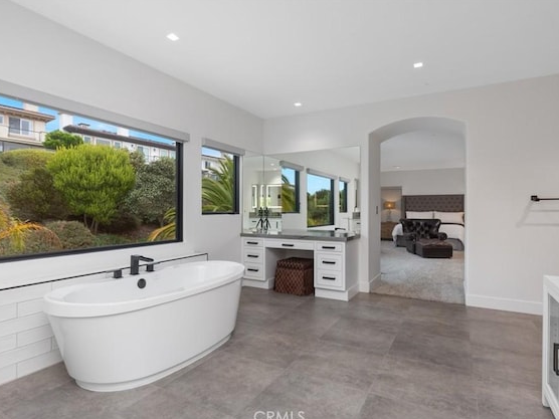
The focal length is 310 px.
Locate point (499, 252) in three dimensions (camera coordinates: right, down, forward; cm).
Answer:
(252, 49, 340)

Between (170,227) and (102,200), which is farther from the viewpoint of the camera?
(170,227)

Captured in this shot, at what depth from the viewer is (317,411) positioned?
1.71 metres

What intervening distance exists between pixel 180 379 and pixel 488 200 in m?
3.60

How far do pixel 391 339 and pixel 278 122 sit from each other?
3539mm

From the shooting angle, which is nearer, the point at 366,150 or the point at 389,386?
the point at 389,386

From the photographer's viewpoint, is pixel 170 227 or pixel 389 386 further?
pixel 170 227

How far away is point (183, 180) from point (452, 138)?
5.39 meters

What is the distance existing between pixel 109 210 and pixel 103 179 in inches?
12.0

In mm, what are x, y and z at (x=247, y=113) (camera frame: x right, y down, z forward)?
(-471, -1457, 4656)

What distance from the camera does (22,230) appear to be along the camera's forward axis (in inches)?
96.5

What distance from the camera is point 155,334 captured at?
203 cm

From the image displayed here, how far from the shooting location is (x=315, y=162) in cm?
464

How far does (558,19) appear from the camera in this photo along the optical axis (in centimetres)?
226

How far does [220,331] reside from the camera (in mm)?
2507

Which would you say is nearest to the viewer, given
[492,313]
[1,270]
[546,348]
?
[546,348]

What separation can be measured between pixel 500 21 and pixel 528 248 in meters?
2.36

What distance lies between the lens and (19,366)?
2118 mm

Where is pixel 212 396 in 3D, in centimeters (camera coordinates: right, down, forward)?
(-40, 113, 186)

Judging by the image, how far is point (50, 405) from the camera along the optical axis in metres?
1.81

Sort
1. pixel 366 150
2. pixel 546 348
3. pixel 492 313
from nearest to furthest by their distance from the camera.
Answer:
pixel 546 348, pixel 492 313, pixel 366 150

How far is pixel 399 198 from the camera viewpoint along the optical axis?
32.7 feet

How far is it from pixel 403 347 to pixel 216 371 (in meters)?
1.50
